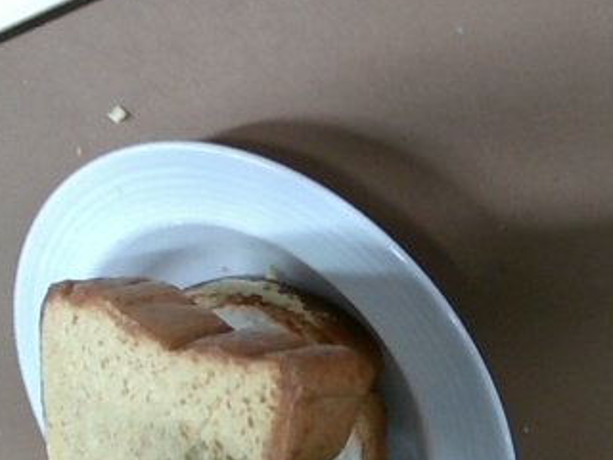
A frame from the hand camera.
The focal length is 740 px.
[request] What's the camera's distance to point (612, 204), in inches? Format: JSON
[reply] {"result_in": 8.3}
[request] At what distance from the camera does point (265, 177) appear, in inches? Format: JSON
[reply] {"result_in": 9.0}
[request] If you measured straight from point (66, 257) to point (135, 54) with a ruler, what would you get, in inches? Format: JSON
[reply] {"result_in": 3.2}
[request] What's the depth to point (66, 257), in inches? Format: JSON
[reply] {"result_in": 11.3}
[request] does point (68, 192) sit further than 7 in away from the lens
Format: JSON
[reply] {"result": true}
[request] Point (261, 275) from point (265, 177), distance, in inches? Format: JSON
[reply] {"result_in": 1.5}
